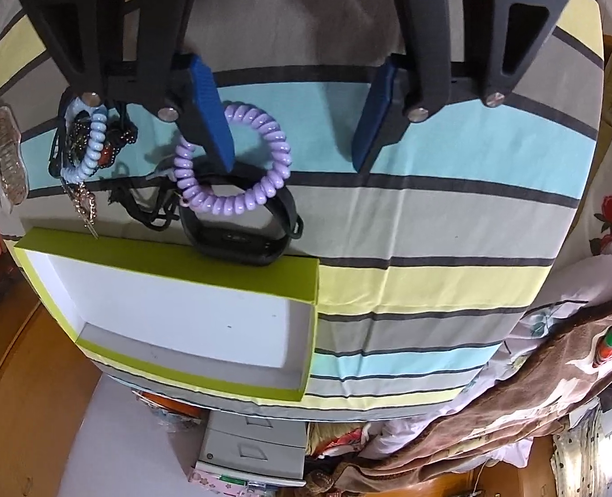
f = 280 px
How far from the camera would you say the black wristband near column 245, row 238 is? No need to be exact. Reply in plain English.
Looks like 15cm.
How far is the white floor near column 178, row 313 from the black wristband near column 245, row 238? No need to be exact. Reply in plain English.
Around 11cm, point to point.
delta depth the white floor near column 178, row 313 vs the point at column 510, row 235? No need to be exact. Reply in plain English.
Around 7cm, I think.
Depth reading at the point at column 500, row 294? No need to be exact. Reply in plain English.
That's 17cm.
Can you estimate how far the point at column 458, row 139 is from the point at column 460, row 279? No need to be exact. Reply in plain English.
Just about 10cm.
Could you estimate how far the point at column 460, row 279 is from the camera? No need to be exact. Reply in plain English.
The camera is 17cm from the point at column 460, row 279.
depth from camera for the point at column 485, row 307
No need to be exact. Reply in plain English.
Estimated at 18cm.
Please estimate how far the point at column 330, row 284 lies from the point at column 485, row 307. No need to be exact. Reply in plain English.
roughly 13cm
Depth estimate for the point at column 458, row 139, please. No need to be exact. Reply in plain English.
11cm.
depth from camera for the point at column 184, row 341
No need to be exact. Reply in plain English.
Approximately 24cm.
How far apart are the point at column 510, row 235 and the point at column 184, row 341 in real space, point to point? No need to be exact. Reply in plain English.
The distance is about 28cm.
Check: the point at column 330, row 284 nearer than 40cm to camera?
yes
